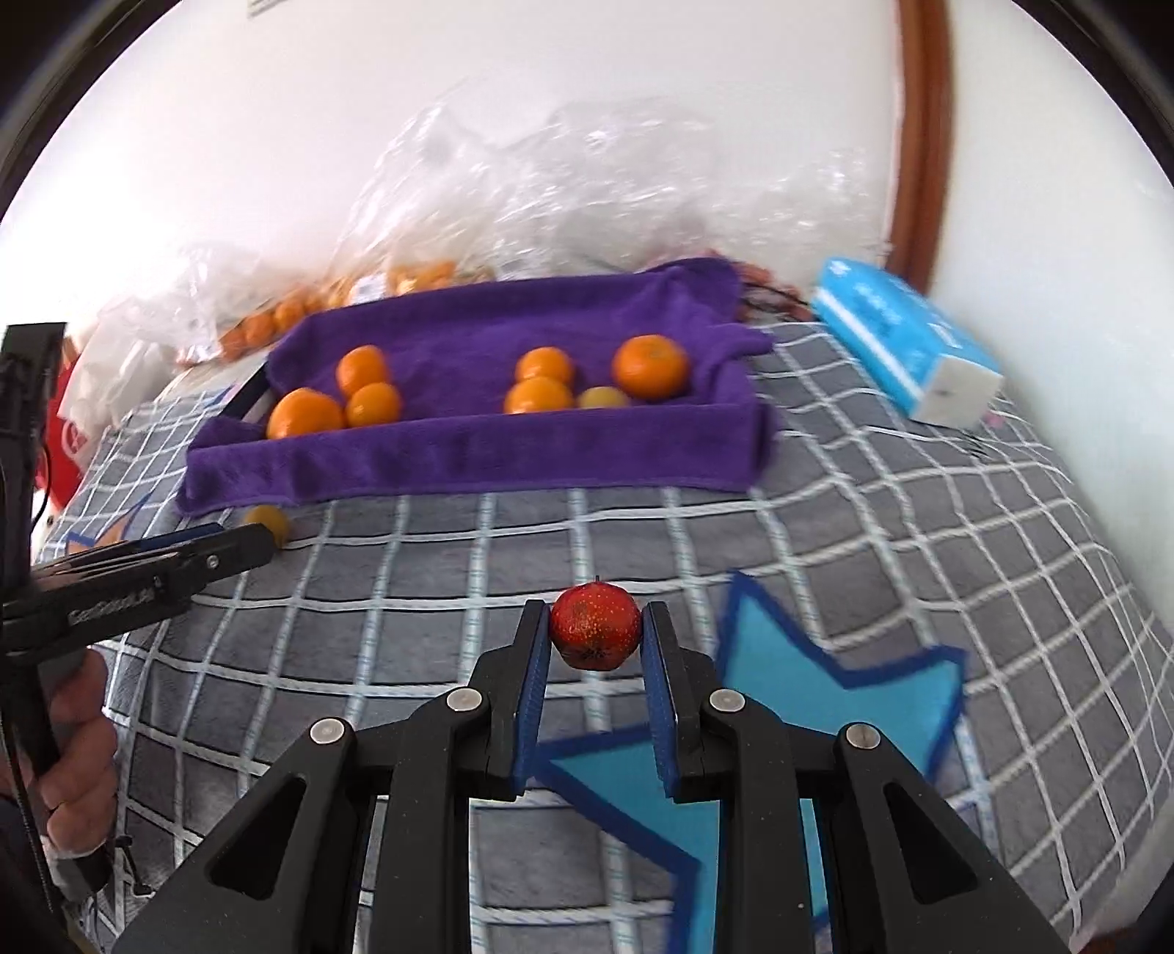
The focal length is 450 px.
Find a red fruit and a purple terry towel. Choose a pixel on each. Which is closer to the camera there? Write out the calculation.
Red fruit: at (593, 617), depth ≈ 10.9 cm
Purple terry towel: at (454, 346), depth ≈ 32.2 cm
Depths: 10.9 < 32.2
Answer: red fruit
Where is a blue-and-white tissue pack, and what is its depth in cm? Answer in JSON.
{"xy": [919, 356], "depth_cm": 22.3}
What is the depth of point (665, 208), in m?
0.317
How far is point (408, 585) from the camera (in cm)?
17.3
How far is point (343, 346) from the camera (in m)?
0.328
